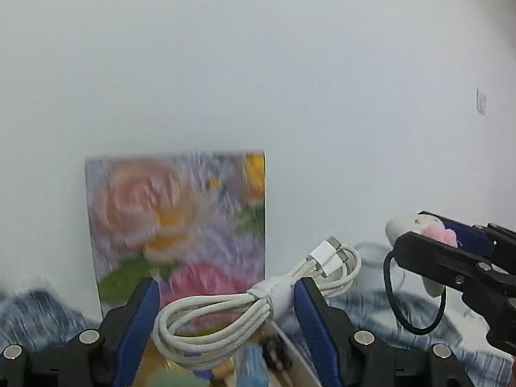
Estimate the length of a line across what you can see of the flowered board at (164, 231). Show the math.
Physical span: about 28.8 cm
Endpoints: (91, 237), (264, 223)
Span in the image = sqrt((264 - 91)^2 + (237 - 223)^2) = 174 px
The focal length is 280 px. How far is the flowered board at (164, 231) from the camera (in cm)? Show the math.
Distance from the camera = focal length * physical span / span in the image = 280 * 28.8 / 174 = 46.3 cm
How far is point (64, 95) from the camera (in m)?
0.366
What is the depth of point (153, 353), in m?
0.380
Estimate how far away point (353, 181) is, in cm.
57.2
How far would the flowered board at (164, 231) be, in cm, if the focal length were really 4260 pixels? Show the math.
Distance from the camera = focal length * physical span / span in the image = 4260 * 28.8 / 174 = 705.1 cm
